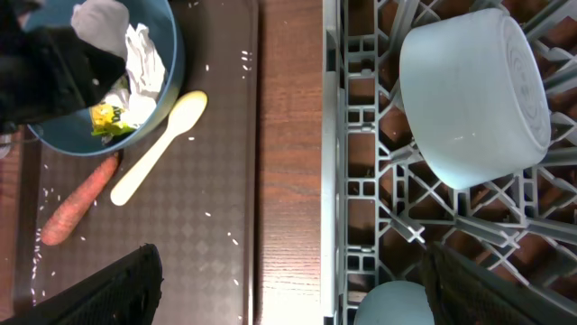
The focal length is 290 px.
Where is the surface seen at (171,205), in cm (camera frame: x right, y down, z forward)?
(-12.5, 4.9, 32.1)

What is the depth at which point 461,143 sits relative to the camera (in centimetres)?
16.2

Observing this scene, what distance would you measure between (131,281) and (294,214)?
8.67 inches

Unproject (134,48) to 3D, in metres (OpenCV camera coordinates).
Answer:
(-0.152, -0.114, 0.293)

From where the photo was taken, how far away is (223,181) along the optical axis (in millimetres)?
309

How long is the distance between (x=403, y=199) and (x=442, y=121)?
112mm

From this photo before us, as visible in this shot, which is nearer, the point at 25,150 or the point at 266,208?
the point at 266,208

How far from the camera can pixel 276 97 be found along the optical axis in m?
0.305

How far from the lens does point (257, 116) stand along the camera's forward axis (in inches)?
12.14

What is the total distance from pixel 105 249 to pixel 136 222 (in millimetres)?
52

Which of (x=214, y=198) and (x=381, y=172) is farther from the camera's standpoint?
(x=214, y=198)

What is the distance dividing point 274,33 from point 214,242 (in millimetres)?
229

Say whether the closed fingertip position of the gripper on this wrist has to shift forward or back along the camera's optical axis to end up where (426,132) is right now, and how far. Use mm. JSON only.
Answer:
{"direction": "forward", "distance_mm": 72}

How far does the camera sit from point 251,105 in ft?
1.006

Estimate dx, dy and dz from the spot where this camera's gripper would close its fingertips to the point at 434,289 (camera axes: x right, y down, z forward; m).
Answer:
(0.042, 0.001, -0.014)

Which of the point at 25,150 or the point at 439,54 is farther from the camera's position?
the point at 25,150

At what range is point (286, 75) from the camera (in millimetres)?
304

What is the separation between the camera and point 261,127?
0.307 meters

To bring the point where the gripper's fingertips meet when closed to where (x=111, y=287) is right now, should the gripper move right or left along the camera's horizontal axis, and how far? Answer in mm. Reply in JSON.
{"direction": "left", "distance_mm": 43}

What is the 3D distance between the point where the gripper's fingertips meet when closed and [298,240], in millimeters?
202

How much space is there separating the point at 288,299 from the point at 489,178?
0.686 feet

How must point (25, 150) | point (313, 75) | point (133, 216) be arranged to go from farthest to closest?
point (25, 150), point (133, 216), point (313, 75)

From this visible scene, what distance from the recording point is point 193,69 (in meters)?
0.324

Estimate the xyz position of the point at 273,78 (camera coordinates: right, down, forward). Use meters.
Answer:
(-0.013, -0.087, 0.307)

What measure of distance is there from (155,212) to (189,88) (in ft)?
0.470

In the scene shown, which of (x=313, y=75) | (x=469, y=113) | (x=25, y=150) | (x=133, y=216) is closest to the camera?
(x=469, y=113)

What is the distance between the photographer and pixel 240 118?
30.9 centimetres
